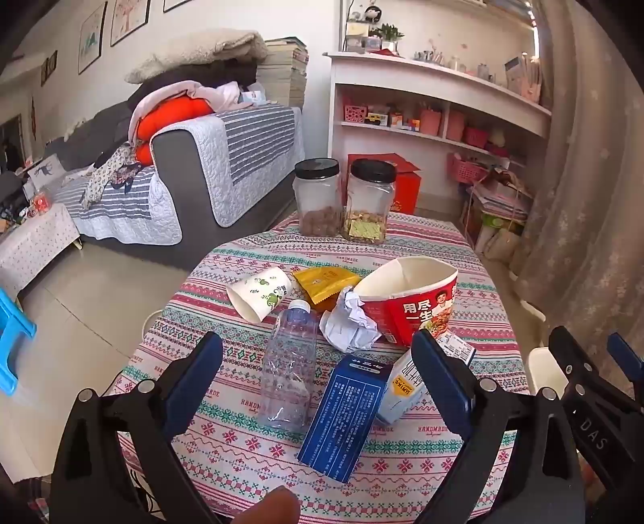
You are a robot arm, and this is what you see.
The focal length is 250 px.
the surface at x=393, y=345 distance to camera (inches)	13
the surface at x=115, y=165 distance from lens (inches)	26
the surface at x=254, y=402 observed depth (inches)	10
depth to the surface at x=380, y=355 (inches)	13
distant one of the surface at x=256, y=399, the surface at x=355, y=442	surface at x=256, y=399
